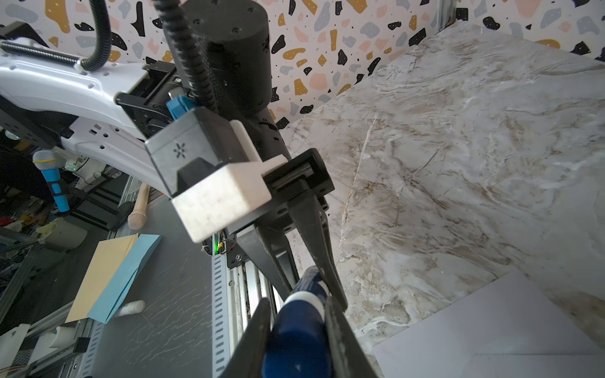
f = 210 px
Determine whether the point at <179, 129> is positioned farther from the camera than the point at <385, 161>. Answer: No
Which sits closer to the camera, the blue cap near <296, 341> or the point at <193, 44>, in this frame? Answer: blue cap near <296, 341>
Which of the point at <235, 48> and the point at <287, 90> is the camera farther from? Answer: point at <287, 90>
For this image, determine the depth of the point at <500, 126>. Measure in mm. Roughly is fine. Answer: 394
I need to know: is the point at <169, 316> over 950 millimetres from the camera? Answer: No
